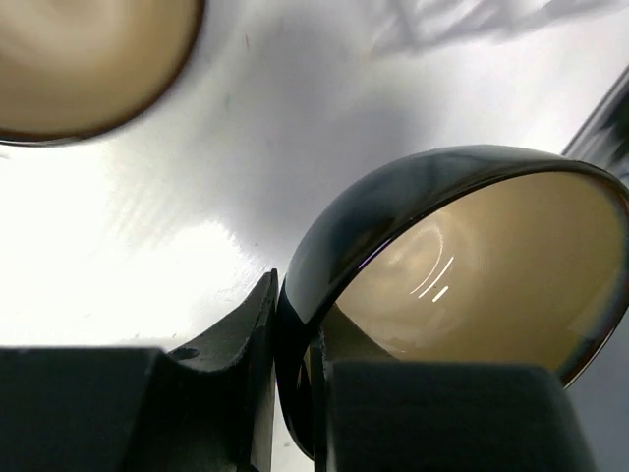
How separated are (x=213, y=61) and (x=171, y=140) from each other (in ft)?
0.144

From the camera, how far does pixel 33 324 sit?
197 mm

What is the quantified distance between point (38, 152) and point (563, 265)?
226 mm

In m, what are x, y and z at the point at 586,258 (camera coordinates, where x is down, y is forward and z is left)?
(0.007, 0.133, -0.096)

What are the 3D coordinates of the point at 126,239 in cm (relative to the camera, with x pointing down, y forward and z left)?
(0.0, 20.0, 9.7)

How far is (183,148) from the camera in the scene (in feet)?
0.640

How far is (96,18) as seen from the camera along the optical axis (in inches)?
6.27

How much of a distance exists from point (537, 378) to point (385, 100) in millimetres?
214

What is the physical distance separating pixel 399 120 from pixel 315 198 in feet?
0.227

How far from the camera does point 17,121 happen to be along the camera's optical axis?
0.128 metres

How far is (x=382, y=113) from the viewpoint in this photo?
22.6 cm

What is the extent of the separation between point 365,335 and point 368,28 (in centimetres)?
18.2

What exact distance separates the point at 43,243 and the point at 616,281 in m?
0.244

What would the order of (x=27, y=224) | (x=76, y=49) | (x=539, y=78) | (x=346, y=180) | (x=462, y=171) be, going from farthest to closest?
1. (x=539, y=78)
2. (x=346, y=180)
3. (x=27, y=224)
4. (x=76, y=49)
5. (x=462, y=171)

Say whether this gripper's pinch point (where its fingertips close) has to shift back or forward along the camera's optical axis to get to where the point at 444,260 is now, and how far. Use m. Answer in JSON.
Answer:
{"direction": "forward", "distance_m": 0.021}

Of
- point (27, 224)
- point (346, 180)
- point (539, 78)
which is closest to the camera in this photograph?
point (27, 224)

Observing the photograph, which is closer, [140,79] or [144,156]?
[140,79]

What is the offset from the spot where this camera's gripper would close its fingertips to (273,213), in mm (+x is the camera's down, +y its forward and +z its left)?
(-32, 74, 17)

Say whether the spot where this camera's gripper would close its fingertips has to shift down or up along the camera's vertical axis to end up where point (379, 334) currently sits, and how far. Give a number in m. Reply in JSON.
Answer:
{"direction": "down", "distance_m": 0.025}

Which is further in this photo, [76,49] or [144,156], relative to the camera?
[144,156]

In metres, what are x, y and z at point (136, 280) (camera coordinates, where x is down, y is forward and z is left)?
(0.023, 0.208, 0.096)

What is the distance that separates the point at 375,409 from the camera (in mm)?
31

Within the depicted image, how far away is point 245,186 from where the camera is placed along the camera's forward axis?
21.2cm

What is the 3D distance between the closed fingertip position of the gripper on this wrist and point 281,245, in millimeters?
84

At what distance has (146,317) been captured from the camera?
21.7 centimetres

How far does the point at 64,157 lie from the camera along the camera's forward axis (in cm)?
17.8

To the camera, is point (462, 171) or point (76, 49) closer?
point (462, 171)
